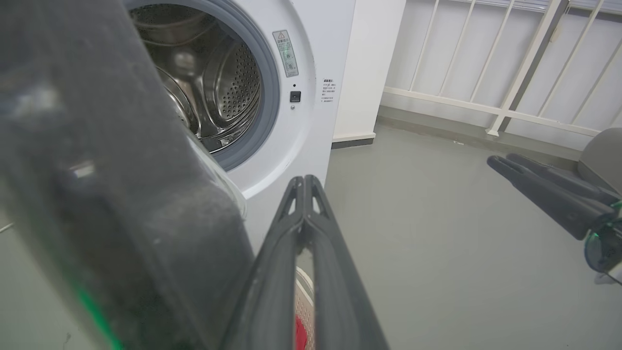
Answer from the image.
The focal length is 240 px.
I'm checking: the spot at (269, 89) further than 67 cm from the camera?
No.
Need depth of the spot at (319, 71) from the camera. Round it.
Roughly 46 cm.
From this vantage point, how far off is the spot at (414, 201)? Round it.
Roughly 100 cm.
